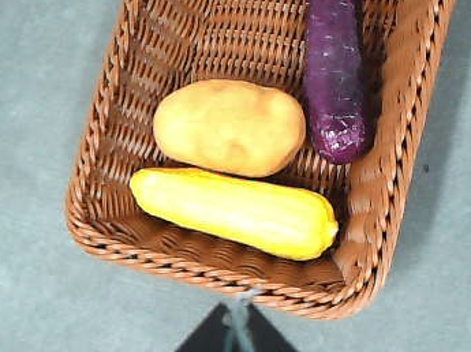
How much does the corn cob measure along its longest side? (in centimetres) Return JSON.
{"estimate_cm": 12.6}
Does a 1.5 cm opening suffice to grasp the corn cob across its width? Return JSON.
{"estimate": false}
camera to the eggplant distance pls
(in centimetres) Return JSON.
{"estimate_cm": 36.5}
